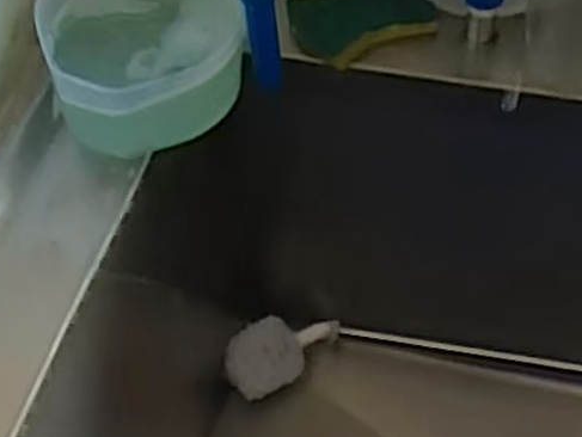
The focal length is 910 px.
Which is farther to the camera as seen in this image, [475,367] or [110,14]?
[475,367]

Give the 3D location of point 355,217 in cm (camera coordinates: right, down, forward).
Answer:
(6.6, 0.0, 93.8)

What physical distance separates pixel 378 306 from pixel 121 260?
0.280 meters

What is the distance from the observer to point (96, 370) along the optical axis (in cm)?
60.6

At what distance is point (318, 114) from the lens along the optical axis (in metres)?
0.900

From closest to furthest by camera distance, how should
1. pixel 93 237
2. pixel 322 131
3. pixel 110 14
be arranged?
pixel 93 237 → pixel 110 14 → pixel 322 131

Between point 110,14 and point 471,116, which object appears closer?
point 110,14

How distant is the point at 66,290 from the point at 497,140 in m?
0.514

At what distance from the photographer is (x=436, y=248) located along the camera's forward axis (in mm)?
950

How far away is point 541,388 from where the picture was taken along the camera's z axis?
35.77 inches

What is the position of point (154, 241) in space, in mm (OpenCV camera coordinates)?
(-131, 23, 875)

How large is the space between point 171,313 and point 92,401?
298 millimetres

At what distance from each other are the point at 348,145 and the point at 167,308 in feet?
0.796

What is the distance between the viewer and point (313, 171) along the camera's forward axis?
36.09 inches

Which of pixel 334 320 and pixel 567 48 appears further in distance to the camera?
pixel 334 320

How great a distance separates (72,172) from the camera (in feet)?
2.033

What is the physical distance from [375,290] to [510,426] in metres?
0.194

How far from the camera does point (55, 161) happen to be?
2.048ft

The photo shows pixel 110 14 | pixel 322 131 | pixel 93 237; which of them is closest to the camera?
pixel 93 237

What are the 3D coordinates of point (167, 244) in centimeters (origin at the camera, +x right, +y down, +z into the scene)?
(-12.0, 2.5, 88.3)

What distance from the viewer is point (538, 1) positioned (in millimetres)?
628

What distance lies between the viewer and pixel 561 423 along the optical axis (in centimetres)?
87.6

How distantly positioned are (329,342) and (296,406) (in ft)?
0.246
